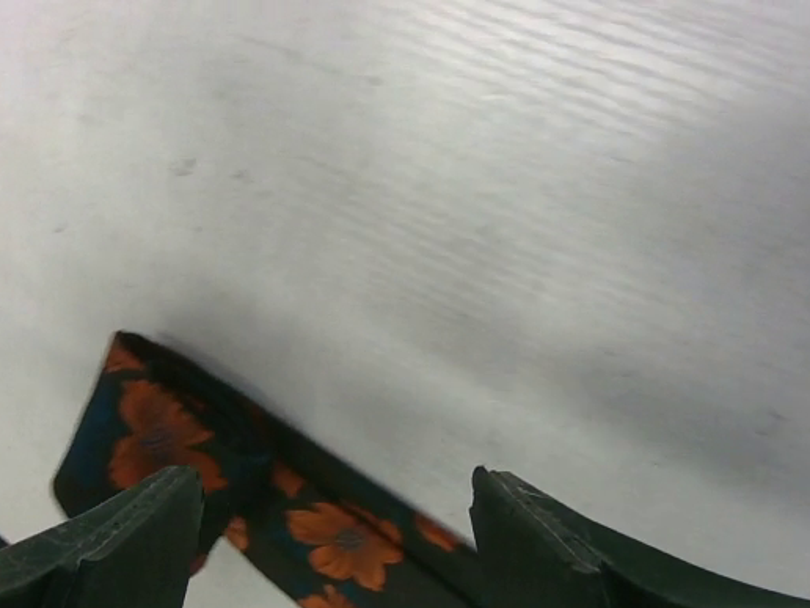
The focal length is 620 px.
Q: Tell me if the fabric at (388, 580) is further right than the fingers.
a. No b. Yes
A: b.
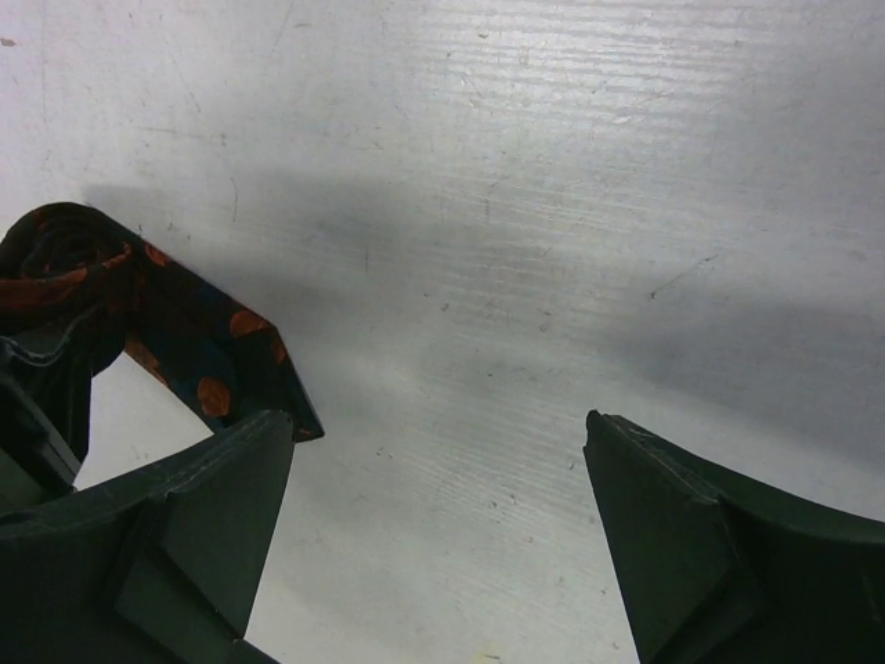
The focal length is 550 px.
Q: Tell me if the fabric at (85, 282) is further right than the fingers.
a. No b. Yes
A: a.
